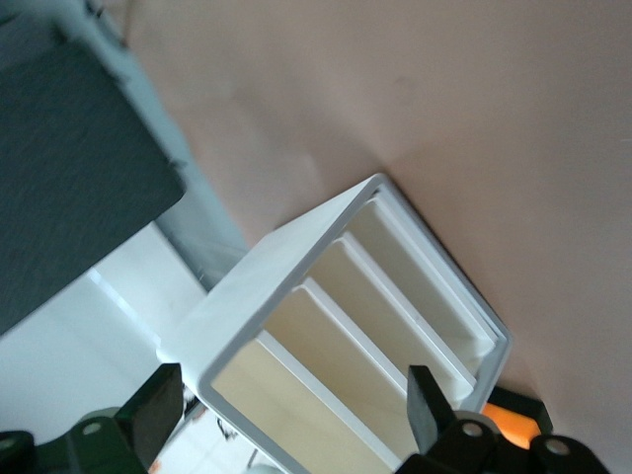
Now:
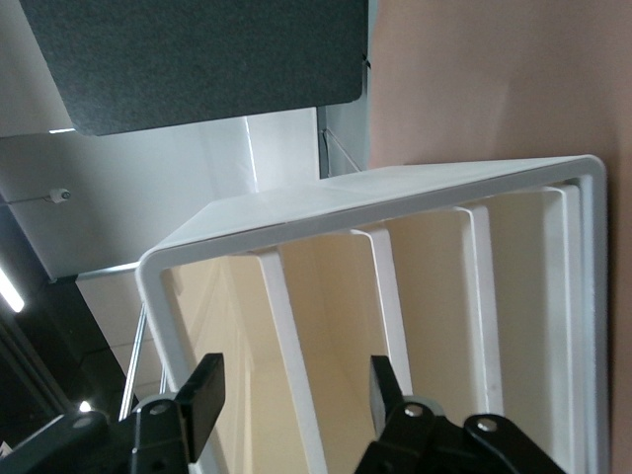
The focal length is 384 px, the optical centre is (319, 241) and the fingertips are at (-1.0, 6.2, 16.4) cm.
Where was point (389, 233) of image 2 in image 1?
[311, 277]
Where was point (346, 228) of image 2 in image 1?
[289, 291]
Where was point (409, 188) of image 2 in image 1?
[303, 247]
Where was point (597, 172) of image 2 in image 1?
[384, 180]
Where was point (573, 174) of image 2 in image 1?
[374, 188]
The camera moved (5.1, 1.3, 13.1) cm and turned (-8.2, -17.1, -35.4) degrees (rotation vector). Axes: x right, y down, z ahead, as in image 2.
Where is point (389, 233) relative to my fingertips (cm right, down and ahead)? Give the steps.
In image 1: (311, 277)
Lens distortion: small
Corrected for the turn = (311, 277) rotated by (8.2, 17.1, 35.4) degrees = (417, 249)
Parallax in x = 417 - 389 = 28 px
Pixels from centre = 417 - 319 = 98 px
Depth = (focal length × move right - pixels from centre × move ahead) / parallax = (384 × 5.1 - 98 × 13.1) / 28 = (1958.4 - 1283.8) / 28 = 674.6 / 28 = 24.1 cm
Right of the camera = (x - centre x) × depth / focal length = (389 - 319) × 24.1 / 384 = 4.4 cm
Down from the camera = (y - centre y) × depth / focal length = (233 - 241) × 24.1 / 384 = -0.5 cm
From the fingertips = (right, down, depth) - fingertips = (4.4, -0.5, 24.1) - (-1.0, 6.2, 16.4) = (5.4, -6.7, 7.7) cm
Is that point where the fingertips would close? no
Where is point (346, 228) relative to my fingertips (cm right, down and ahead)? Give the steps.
In image 1: (289, 291)
Lens distortion: small
Corrected for the turn = (289, 291) rotated by (8.2, 17.1, 35.4) degrees = (391, 247)
Parallax in x = 391 - 346 = 45 px
Pixels from centre = 391 - 319 = 72 px
Depth = (focal length × move right - pixels from centre × move ahead) / parallax = (384 × 5.1 - 72 × 13.1) / 45 = (1958.4 - 943.2) / 45 = 1015.2 / 45 = 22.6 cm
Right of the camera = (x - centre x) × depth / focal length = (346 - 319) × 22.6 / 384 = 1.6 cm
Down from the camera = (y - centre y) × depth / focal length = (228 - 241) × 22.6 / 384 = -0.8 cm
From the fingertips = (right, down, depth) - fingertips = (1.6, -0.8, 22.6) - (-1.0, 6.2, 16.4) = (2.6, -7.0, 6.2) cm
Is that point where the fingertips would close? no
